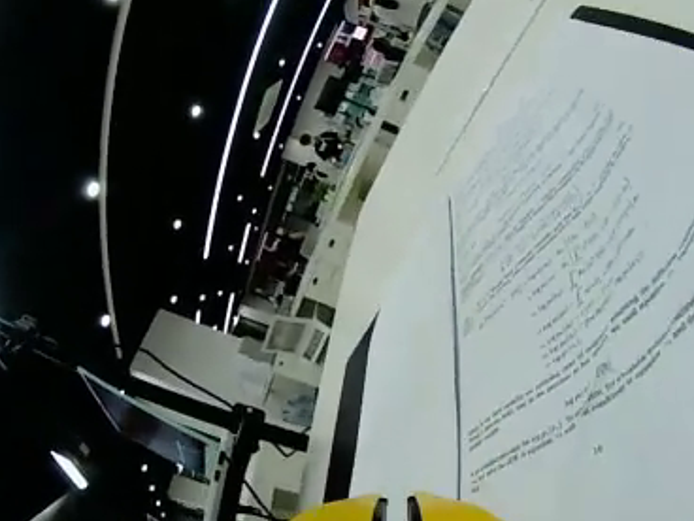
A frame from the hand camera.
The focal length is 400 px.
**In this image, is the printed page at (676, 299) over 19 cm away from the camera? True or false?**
False.

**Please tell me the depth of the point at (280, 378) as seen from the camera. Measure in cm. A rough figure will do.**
It's roughly 416 cm from the lens.

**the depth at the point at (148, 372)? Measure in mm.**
The depth is 4199 mm.

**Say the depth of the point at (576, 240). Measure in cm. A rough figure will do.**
14 cm from the camera.

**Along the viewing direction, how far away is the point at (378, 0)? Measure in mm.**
Around 3852 mm.

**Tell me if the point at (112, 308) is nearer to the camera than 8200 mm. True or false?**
True.

